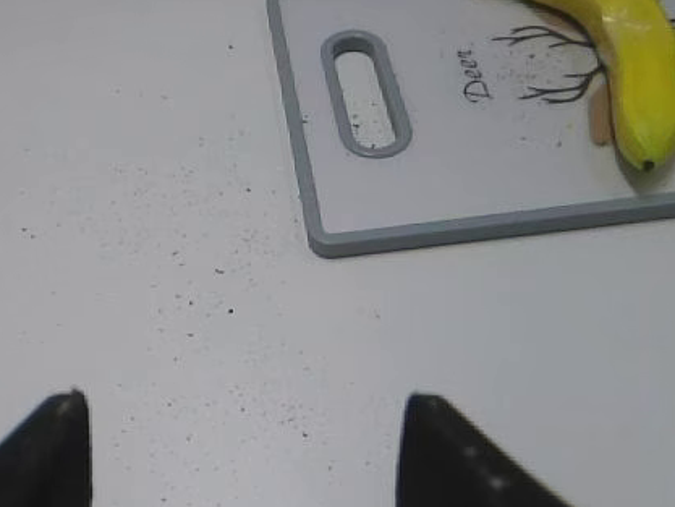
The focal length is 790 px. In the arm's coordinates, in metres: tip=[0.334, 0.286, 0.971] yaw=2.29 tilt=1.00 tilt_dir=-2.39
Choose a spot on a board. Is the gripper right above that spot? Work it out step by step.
Board: pixel (484, 221)
Spot straight below the gripper: below the image
Gap right in the image ≈ 0.115 m
Gap up in the image ≈ 0.206 m
Image right, in the arm's axes = (cos(yaw), sin(yaw)) = (cos(2.29), sin(2.29)) = (-0.659, 0.752)
Image up, in the arm's axes = (-sin(yaw), cos(yaw)) = (-0.752, -0.659)
Move = gap right · image right + gap up · image up = 0.115 · (-0.659, 0.752) + 0.206 · (-0.752, -0.659) = (-0.231, -0.049) m
New position = tip + move = (0.334, 0.286) + (-0.231, -0.049) = (0.103, 0.237) m
Distance to move = √((-0.231)² + (-0.049)²) = 0.236 m
Lined up (within 0.02 m)? 0.236 ≥ 0.02, so no
